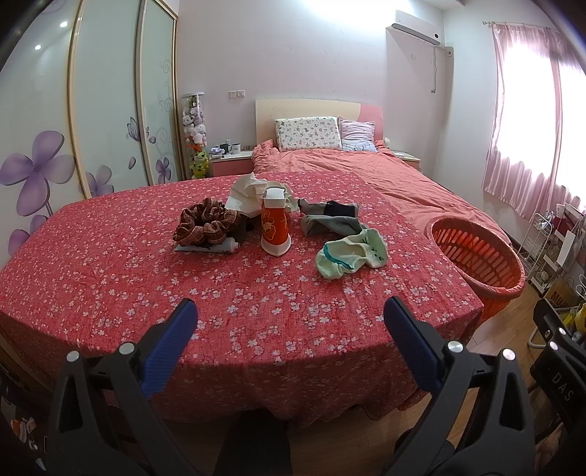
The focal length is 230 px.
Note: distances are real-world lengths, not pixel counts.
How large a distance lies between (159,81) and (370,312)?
2.29 metres

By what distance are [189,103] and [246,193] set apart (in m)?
2.17

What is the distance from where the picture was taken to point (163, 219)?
0.42 metres

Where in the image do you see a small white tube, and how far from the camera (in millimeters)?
[229, 246], 322 millimeters

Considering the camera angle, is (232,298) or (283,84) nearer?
(232,298)

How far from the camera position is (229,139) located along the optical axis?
2.21m

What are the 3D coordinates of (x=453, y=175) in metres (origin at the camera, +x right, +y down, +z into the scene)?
(2.184, -0.861, 2.373)

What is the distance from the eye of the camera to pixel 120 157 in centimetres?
107.8

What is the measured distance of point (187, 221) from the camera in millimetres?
340

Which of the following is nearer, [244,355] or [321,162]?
[244,355]

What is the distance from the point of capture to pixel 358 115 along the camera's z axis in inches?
86.08

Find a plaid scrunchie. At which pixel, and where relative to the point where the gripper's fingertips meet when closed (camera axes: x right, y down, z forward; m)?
(205, 221), offset (-0.142, -0.064, 0.220)

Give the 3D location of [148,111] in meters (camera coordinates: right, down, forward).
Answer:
(-1.147, -1.022, 1.302)

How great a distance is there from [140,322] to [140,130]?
1711 millimetres

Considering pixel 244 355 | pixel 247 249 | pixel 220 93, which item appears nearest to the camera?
pixel 244 355

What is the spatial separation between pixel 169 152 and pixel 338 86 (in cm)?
193.9

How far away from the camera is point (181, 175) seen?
2.26 m

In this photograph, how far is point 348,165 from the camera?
1.73 metres

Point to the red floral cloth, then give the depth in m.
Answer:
(109, 278), 0.264 m

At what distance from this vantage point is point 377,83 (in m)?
2.05

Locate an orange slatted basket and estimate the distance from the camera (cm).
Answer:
(480, 256), 44.5 cm
